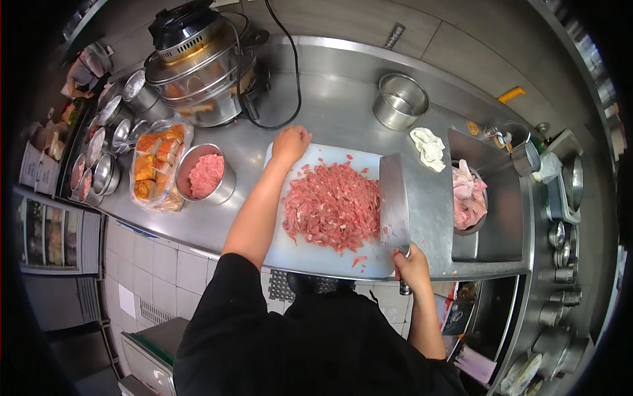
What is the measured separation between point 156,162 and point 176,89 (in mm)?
227

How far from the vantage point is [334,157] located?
55.4 centimetres

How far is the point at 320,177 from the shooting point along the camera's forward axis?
0.533 metres

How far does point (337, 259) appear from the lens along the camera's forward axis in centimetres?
50.3

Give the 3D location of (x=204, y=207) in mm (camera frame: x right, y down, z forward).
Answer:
(-357, 21, 528)

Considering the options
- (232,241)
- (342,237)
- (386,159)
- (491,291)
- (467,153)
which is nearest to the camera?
(232,241)

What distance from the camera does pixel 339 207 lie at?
51.5cm

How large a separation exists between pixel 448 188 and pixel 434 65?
461mm

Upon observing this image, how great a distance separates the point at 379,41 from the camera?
491 mm

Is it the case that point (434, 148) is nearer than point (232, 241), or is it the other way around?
point (232, 241)

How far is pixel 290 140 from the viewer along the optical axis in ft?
1.471

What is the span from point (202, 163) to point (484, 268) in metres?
1.036

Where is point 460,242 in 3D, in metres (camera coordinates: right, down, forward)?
(0.784, 0.242, 0.956)

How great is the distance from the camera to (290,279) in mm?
1308

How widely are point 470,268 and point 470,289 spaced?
0.841 metres

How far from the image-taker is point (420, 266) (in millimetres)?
377

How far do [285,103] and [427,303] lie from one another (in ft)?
2.307

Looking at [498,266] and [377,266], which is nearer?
[377,266]

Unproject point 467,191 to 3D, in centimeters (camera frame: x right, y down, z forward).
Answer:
(71.2, -4.5, 83.0)

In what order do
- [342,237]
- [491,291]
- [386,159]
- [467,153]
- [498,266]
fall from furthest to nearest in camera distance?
[491,291]
[467,153]
[498,266]
[342,237]
[386,159]

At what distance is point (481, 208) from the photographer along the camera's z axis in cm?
87.3

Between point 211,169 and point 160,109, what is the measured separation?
0.632m

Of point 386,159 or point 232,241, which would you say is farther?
point 386,159
